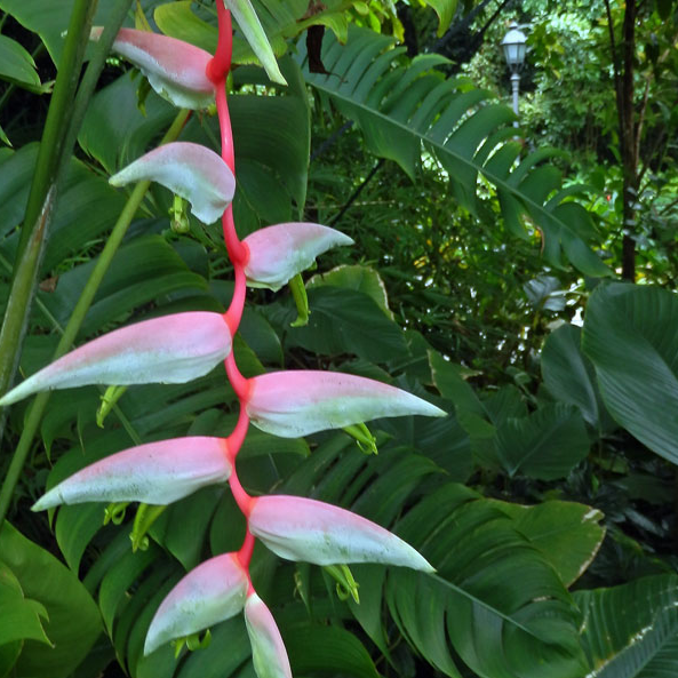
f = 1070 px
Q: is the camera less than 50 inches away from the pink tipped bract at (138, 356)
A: yes
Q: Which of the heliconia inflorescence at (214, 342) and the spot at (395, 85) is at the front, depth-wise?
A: The heliconia inflorescence at (214, 342), I think.
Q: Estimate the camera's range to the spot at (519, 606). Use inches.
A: Estimated at 39.5 inches.
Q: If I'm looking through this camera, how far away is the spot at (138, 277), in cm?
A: The spot at (138, 277) sits about 110.5 centimeters away.
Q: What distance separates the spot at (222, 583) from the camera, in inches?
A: It's roughly 22.3 inches from the lens.
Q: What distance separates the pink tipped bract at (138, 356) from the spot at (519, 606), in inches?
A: 24.2 inches or so.
